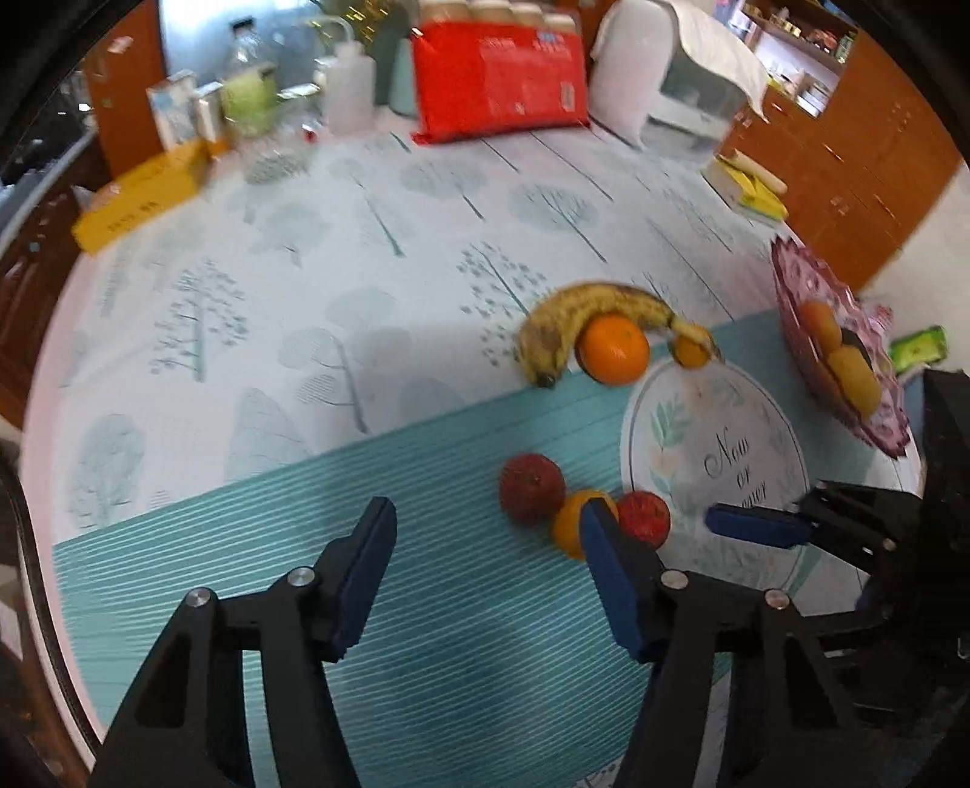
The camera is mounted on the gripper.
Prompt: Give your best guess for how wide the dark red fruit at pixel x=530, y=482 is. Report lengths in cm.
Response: 3.2 cm

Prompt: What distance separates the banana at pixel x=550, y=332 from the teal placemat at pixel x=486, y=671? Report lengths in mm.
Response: 181 mm

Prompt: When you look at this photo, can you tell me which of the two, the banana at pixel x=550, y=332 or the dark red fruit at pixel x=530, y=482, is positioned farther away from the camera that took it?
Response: the banana

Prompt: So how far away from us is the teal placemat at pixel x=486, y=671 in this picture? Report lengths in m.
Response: 0.149 m

